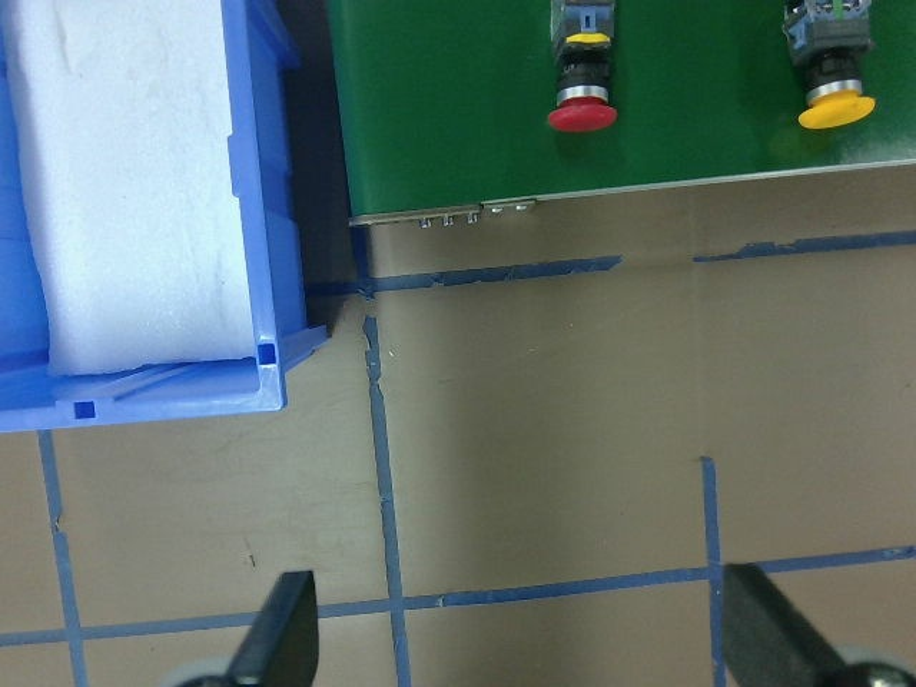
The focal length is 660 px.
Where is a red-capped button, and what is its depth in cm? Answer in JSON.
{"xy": [580, 115], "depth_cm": 37.6}
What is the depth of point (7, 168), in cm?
41.9
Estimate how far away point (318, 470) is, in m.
0.48
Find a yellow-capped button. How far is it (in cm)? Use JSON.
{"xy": [837, 108], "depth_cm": 37.3}
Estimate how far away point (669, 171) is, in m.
0.40
